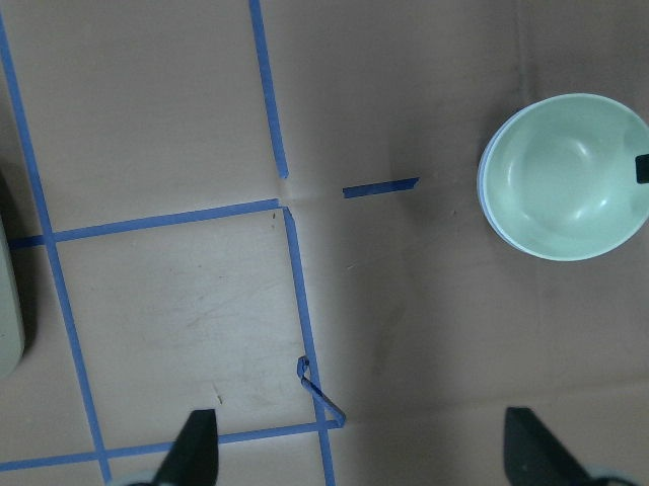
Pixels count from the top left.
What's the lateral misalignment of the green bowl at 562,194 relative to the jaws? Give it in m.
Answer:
Roughly 0.21 m to the right for the green bowl at 562,194.
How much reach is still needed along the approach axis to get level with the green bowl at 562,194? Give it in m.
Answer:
0.29 m more.
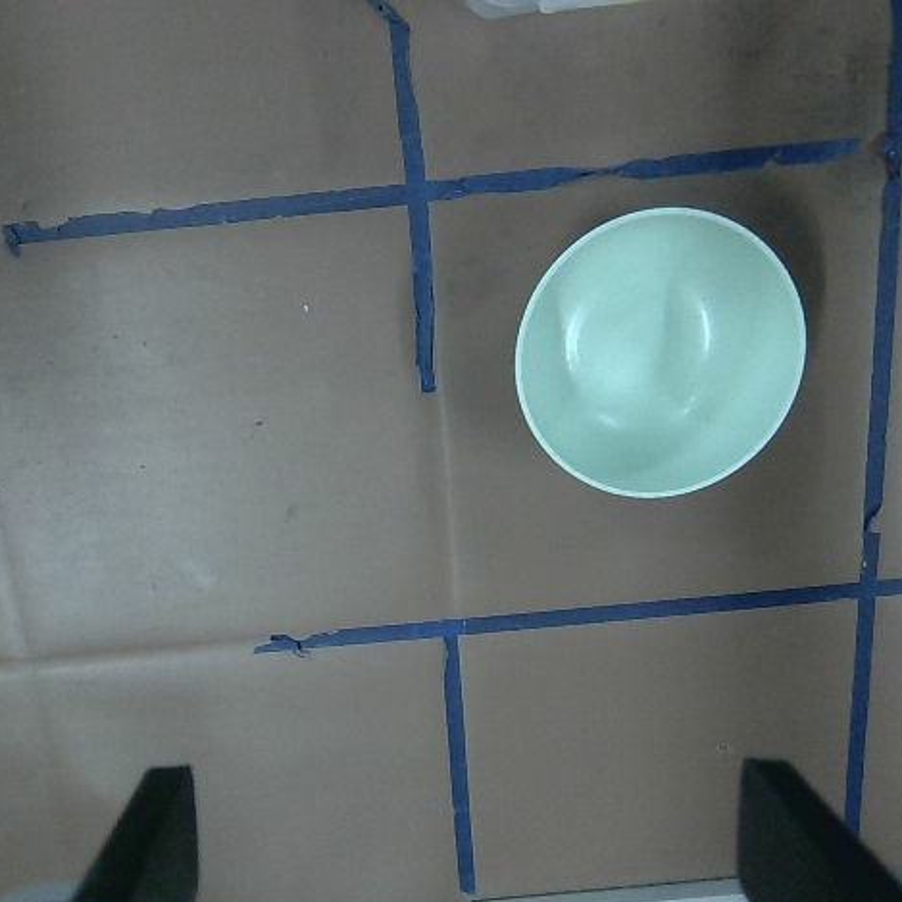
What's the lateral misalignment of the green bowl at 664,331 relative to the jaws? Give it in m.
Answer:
Roughly 0.13 m to the right for the green bowl at 664,331.
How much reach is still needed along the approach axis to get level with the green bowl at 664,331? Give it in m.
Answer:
0.31 m more.
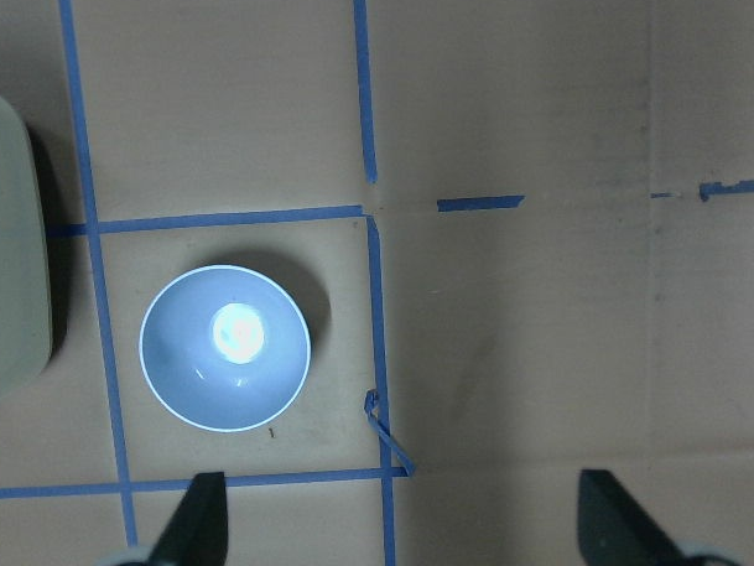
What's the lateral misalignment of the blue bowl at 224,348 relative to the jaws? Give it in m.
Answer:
Roughly 0.13 m to the left for the blue bowl at 224,348.
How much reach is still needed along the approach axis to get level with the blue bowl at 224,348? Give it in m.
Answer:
0.34 m more.
